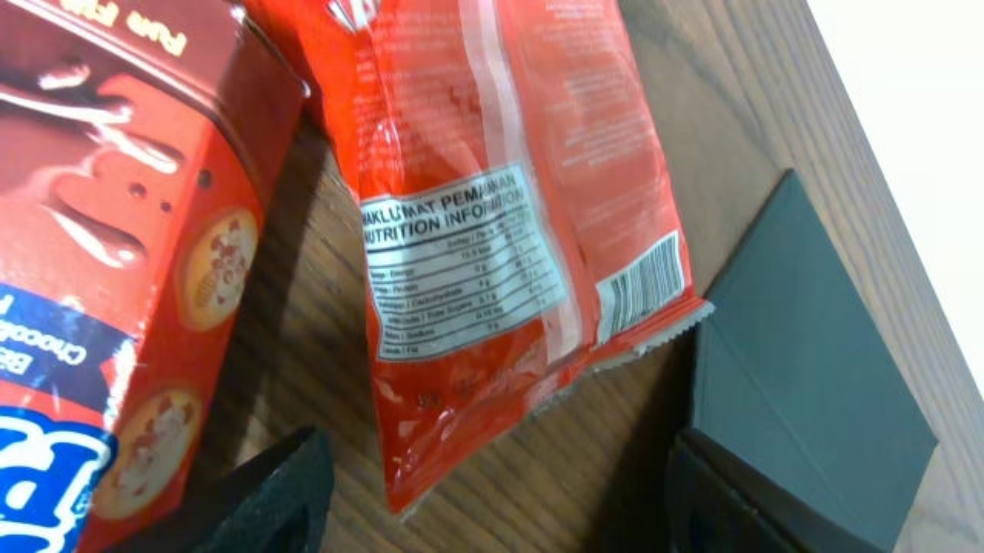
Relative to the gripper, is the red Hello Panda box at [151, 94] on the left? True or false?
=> True
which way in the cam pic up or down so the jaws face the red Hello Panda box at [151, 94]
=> Up
